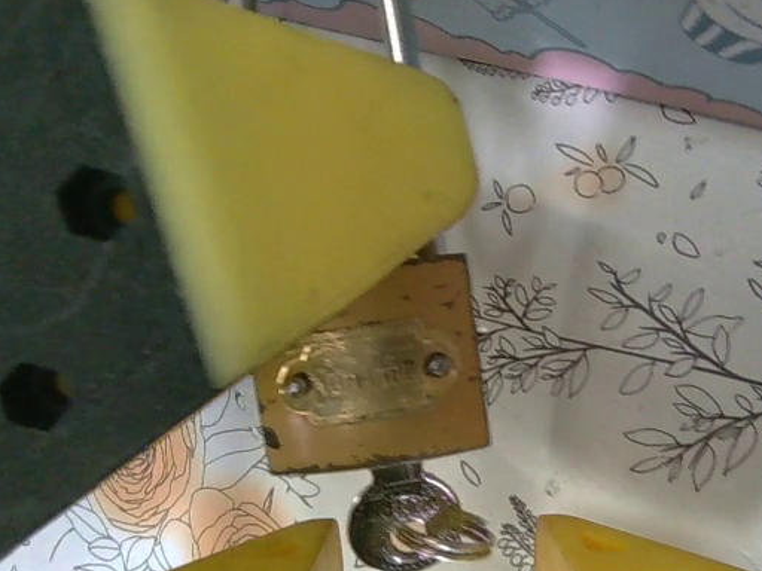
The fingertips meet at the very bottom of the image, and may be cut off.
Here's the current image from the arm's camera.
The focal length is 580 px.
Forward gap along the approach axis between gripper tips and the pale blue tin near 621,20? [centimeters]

5.0

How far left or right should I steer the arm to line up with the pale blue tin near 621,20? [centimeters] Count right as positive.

+3.4

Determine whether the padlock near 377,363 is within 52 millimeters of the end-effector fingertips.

Yes.

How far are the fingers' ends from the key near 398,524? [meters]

0.011

